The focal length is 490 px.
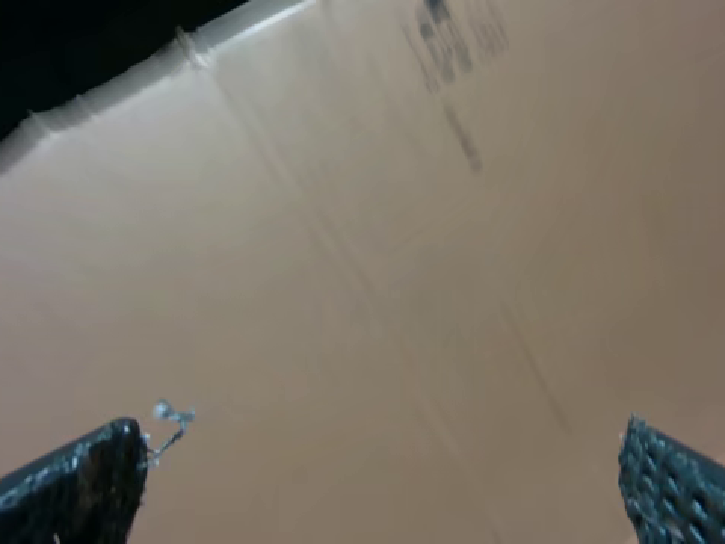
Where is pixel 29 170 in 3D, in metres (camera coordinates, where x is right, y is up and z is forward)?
(-0.294, 0.090, 0.448)

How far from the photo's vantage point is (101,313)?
0.47 m

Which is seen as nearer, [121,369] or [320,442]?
[121,369]

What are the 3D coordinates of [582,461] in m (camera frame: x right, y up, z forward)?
(0.281, -0.242, 0.607)

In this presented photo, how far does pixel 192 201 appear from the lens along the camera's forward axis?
47.9 cm

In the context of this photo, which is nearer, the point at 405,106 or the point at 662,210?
the point at 405,106

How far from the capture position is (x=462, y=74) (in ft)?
1.73

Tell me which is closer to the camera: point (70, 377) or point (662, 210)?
point (70, 377)

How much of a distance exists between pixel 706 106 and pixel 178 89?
0.63 metres

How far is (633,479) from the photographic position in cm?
8.7

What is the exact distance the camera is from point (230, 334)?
19.58 inches

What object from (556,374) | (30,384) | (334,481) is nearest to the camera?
(30,384)

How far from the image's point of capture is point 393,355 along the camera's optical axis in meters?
0.54

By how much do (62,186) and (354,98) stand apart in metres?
0.28

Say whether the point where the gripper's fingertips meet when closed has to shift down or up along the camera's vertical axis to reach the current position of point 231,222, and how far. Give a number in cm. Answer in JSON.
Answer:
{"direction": "up", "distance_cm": 8.2}

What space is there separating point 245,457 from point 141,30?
42.4cm

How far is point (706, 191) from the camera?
61.5 centimetres

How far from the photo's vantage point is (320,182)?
1.656 ft

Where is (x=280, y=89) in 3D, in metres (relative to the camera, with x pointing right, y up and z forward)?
(-0.081, 0.180, 0.489)

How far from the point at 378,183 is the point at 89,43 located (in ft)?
0.96

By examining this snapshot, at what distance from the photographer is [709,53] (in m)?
0.60

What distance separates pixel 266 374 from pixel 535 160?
38.1 centimetres

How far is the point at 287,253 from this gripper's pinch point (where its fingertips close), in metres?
0.42

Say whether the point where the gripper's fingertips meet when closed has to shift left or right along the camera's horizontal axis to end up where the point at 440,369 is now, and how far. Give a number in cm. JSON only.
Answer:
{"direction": "right", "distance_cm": 8.4}

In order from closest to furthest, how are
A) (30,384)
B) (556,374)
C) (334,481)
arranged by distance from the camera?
(30,384), (334,481), (556,374)

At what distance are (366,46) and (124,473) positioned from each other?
49.4 cm

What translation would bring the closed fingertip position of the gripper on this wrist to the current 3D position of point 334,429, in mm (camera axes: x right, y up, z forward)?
(-34, -136, 435)
